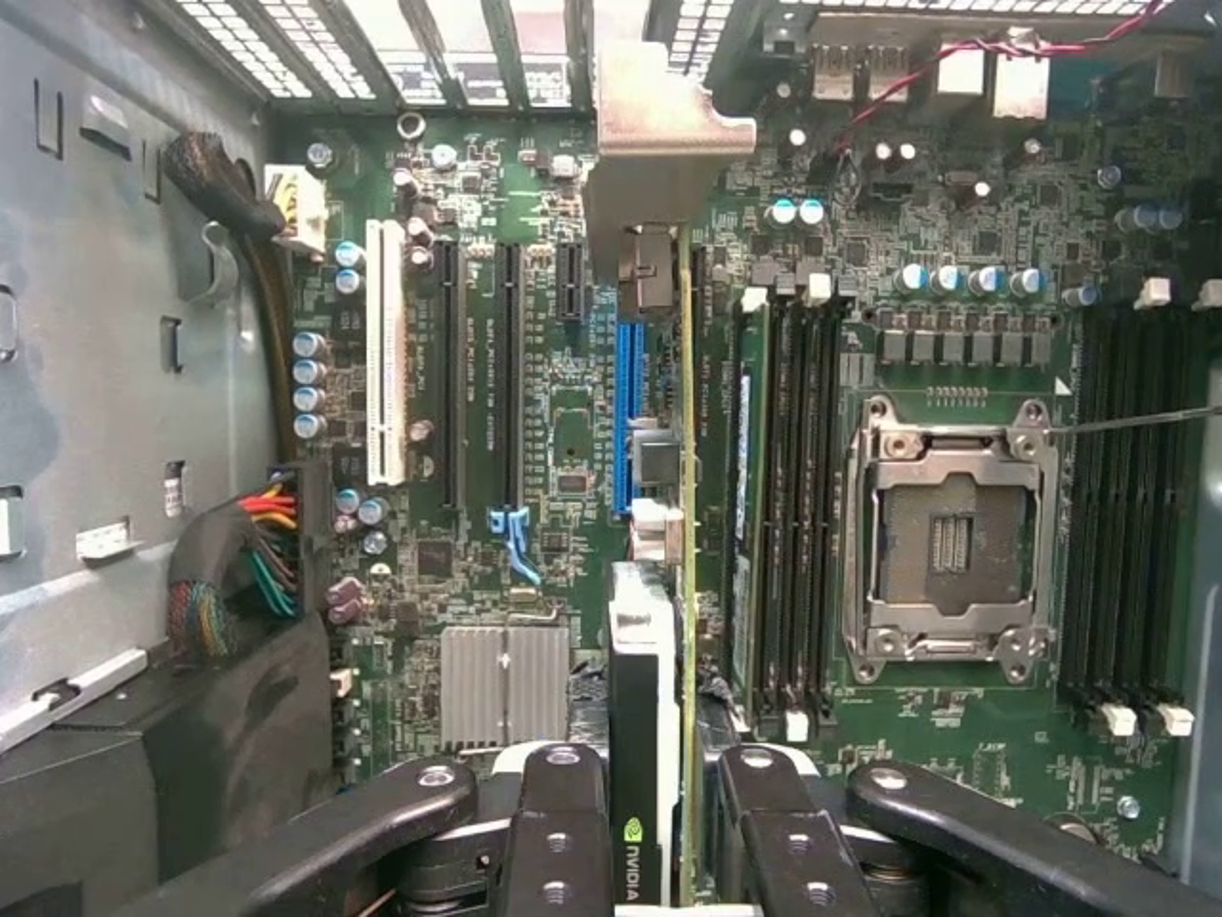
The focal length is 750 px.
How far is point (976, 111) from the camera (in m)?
0.24
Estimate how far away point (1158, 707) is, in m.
0.26
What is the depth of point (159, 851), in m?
0.15
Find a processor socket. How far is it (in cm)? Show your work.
Pixel: (948, 507)
Edge pixels: (946, 660), (953, 427)
Size in the image = sqrt((953 - 946)^2 + (660 - 427)^2) = 233 px
Actual size: about 8.3 cm
Depth = focal length * actual size / size in the image = 750 * 8.3 / 233 = 26.7 cm
